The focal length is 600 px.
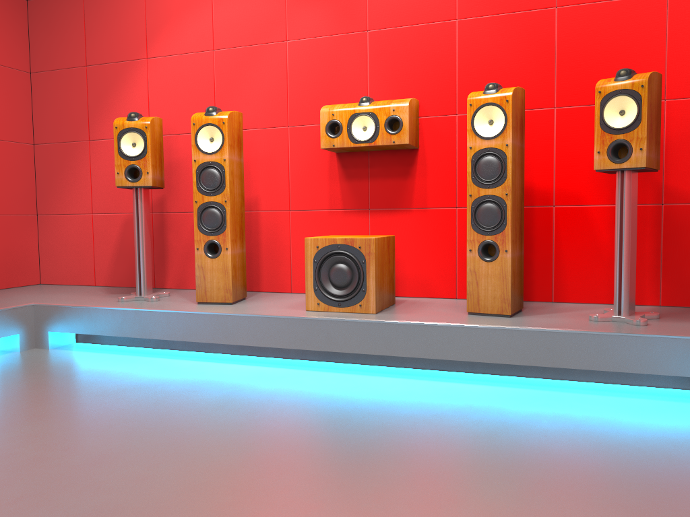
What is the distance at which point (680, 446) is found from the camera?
181 centimetres

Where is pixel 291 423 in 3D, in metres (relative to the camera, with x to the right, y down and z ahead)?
(-0.18, 0.57, 2.05)

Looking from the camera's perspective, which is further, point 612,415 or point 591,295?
point 591,295

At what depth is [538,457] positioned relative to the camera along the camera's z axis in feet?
5.71

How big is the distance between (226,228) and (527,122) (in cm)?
167

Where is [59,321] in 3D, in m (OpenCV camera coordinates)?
(-1.55, 0.34, 3.25)

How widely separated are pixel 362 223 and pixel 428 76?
883 mm

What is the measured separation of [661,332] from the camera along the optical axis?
229cm

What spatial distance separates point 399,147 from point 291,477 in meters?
2.04

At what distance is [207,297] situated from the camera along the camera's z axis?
3.19m

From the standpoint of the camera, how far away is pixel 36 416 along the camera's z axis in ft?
7.10

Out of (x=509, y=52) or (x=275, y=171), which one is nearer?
(x=509, y=52)

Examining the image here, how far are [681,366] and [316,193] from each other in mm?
2084

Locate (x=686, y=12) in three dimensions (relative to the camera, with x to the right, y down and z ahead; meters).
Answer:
(1.61, -1.16, 2.82)

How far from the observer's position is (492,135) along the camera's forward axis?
2650mm

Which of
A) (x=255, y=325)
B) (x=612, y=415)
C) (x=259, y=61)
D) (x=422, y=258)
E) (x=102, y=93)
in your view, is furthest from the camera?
(x=102, y=93)

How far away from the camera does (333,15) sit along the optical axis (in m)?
3.42

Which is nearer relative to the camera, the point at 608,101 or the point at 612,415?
the point at 612,415

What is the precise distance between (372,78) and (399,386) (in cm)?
178

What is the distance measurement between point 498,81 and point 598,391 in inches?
65.1

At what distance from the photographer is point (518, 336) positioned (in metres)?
2.41

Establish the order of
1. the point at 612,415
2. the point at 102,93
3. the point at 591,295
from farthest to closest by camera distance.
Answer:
the point at 102,93
the point at 591,295
the point at 612,415

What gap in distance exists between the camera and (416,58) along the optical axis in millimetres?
3272
